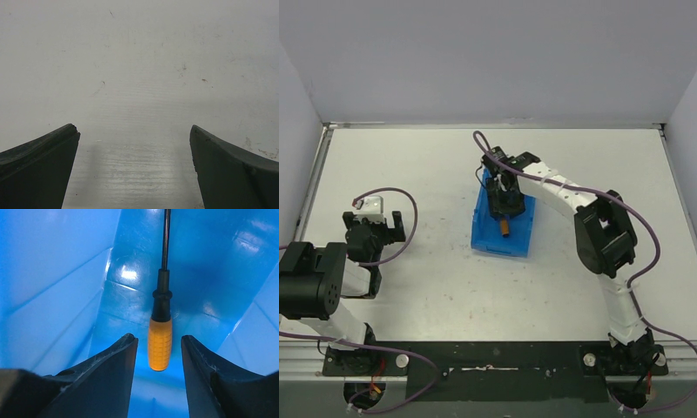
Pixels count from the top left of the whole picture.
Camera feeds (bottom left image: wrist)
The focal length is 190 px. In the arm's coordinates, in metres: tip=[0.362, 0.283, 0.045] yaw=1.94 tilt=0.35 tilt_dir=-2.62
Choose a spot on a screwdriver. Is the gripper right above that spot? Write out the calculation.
Screwdriver: at (160, 347)
Where the gripper would land: (159, 330)
Offset right in the image ≈ 0.002 m
Offset up in the image ≈ -0.018 m
Image right, in the arm's axes = (cos(yaw), sin(yaw)) = (cos(1.94), sin(1.94)) = (-0.361, 0.933)
Image up, in the arm's axes = (-sin(yaw), cos(yaw)) = (-0.933, -0.361)
Move = offset right × image right + offset up × image up = 0.002 × (-0.361, 0.933) + (-0.018) × (-0.933, -0.361) = (0.016, 0.008) m
Target = tip + move = (0.362, 0.283) + (0.016, 0.008) = (0.378, 0.291) m
Length of the move = √(0.016² + 0.008²) = 0.018 m
Lined up (within 0.02 m)? 0.018 < 0.02, so yes
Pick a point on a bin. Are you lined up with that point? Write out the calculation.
Bin: at (44, 283)
Where the gripper would land: (159, 330)
Offset right in the image ≈ -0.039 m
Offset up in the image ≈ 0.065 m
Image right, in the arm's axes = (cos(yaw), sin(yaw)) = (cos(1.94), sin(1.94)) = (-0.361, 0.933)
Image up, in the arm's axes = (-sin(yaw), cos(yaw)) = (-0.933, -0.361)
Move = offset right × image right + offset up × image up = -0.039 × (-0.361, 0.933) + 0.065 × (-0.933, -0.361) = (-0.047, -0.060) m
Target = tip + move = (0.362, 0.283) + (-0.047, -0.060) = (0.315, 0.223) m
Length of the move = √((-0.047)² + (-0.060)²) = 0.076 m
Lined up (within 0.02 m)? 0.076 ≥ 0.02, so no
